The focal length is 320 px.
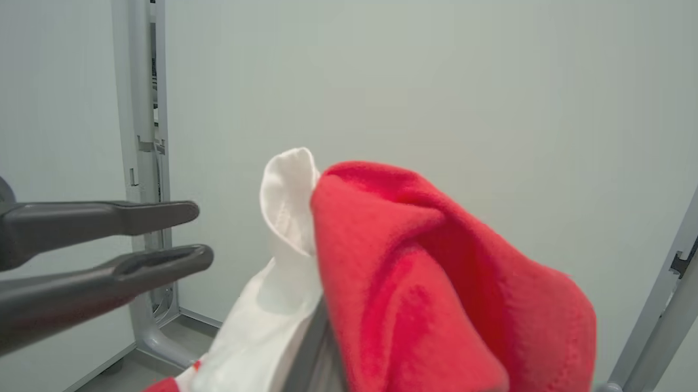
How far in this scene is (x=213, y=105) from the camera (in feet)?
2.168

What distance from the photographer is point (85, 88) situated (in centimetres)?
52.0

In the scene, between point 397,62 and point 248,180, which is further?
point 248,180

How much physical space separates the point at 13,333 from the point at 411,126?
51.9cm

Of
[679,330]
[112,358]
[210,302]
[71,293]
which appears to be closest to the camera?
[71,293]

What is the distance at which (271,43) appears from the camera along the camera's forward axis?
0.581m

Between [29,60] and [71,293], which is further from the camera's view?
[29,60]

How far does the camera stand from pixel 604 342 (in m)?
0.524

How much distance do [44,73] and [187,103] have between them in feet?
0.788

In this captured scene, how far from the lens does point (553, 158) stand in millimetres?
489

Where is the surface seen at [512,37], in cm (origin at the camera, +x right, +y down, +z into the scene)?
(24.2, -23.4, 45.8)

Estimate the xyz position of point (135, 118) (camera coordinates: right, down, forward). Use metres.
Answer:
(-0.420, -0.153, 0.644)

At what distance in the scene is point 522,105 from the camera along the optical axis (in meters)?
0.481

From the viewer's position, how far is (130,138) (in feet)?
2.005

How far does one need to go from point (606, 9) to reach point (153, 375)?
1.090m

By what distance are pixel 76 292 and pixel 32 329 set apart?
16mm

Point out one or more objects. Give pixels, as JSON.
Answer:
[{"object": "cloth", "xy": [418, 289]}]

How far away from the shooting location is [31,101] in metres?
0.456
